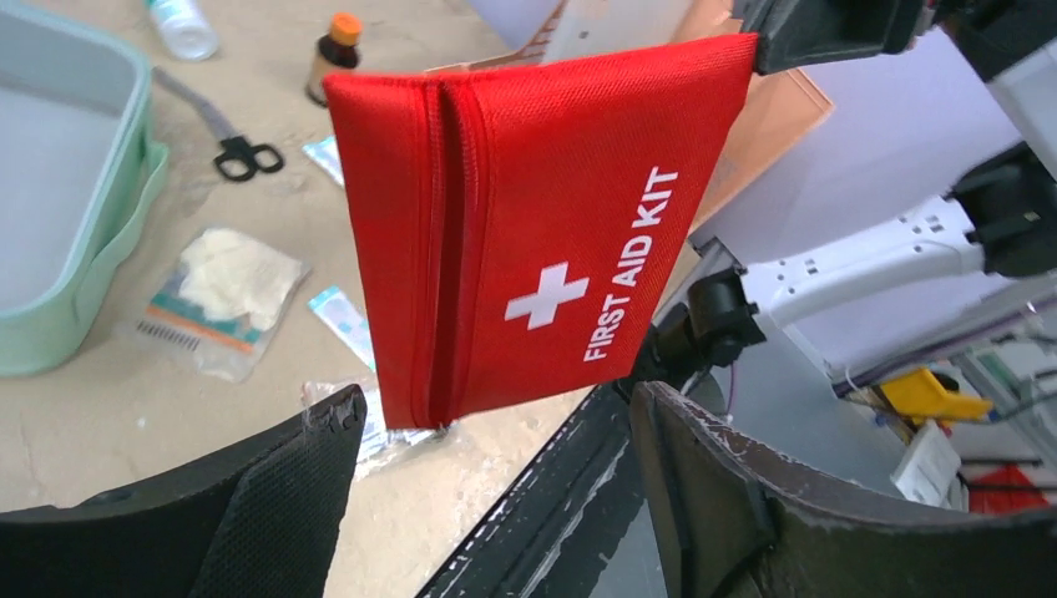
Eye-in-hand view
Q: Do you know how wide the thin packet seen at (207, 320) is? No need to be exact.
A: Around 4 in, I'd say.
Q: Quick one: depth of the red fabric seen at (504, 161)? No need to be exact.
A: Somewhere near 6 in.
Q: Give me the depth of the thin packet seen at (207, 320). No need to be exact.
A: It's about 17 in away.
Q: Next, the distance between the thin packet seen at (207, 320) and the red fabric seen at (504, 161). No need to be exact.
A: I get 15 in.
